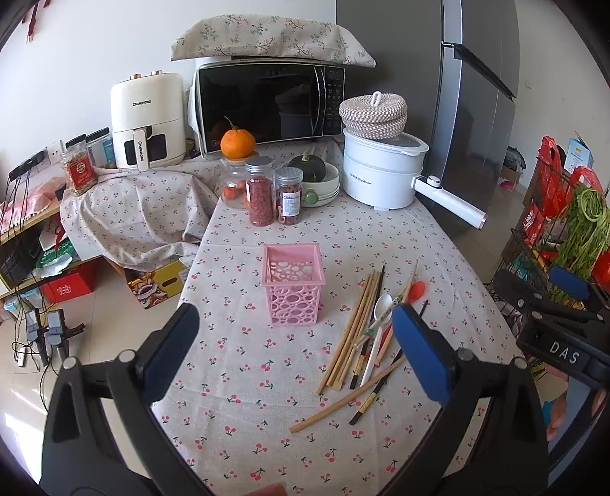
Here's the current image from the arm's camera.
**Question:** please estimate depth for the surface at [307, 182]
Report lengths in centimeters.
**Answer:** Around 53.1cm.

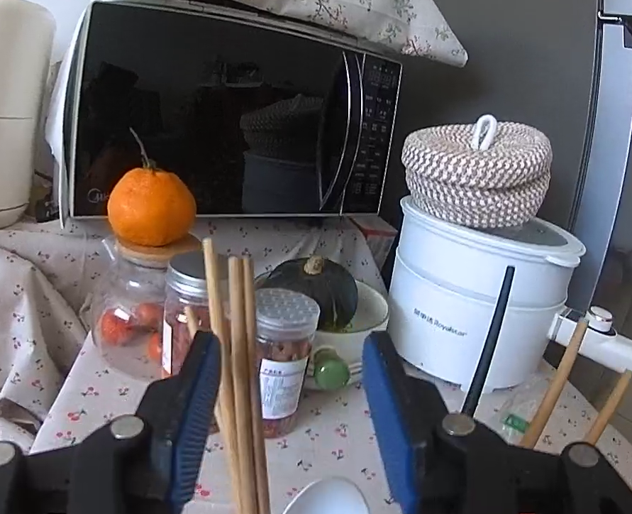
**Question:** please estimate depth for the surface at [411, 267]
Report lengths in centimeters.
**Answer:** Around 47.6cm.

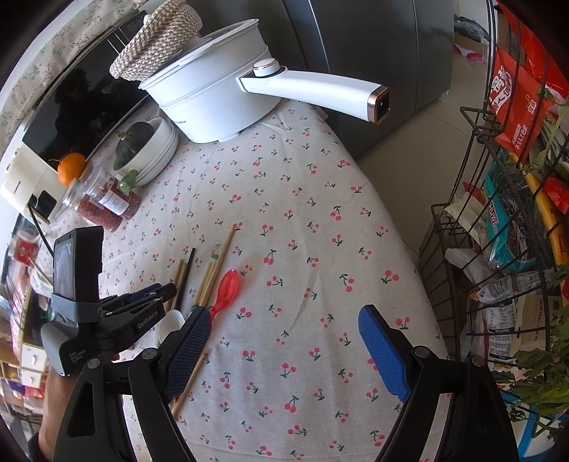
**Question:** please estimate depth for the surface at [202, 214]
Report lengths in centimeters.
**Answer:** Around 29.5cm.

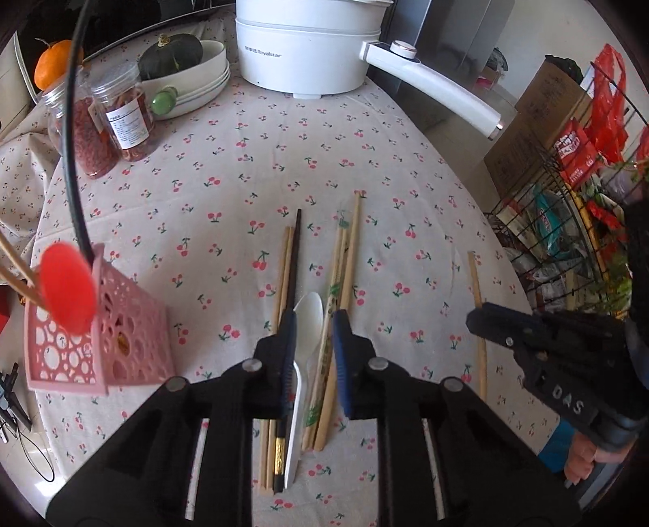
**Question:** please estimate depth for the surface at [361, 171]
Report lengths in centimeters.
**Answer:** Around 26.9cm.

